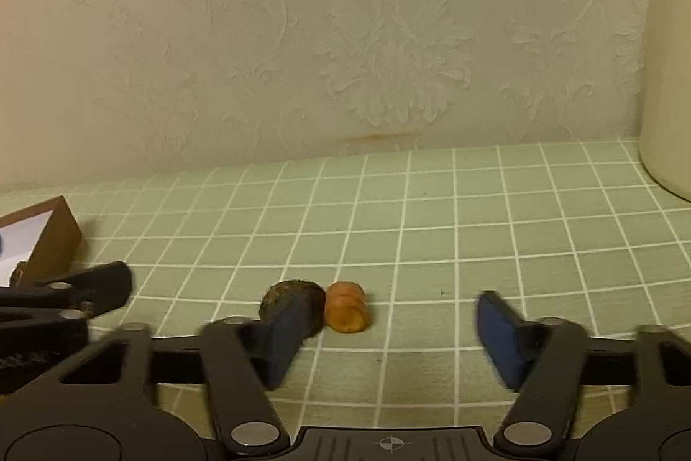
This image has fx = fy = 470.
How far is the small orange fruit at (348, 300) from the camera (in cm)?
25.7
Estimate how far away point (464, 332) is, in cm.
23.7
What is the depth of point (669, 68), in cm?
27.1
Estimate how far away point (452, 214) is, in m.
0.33
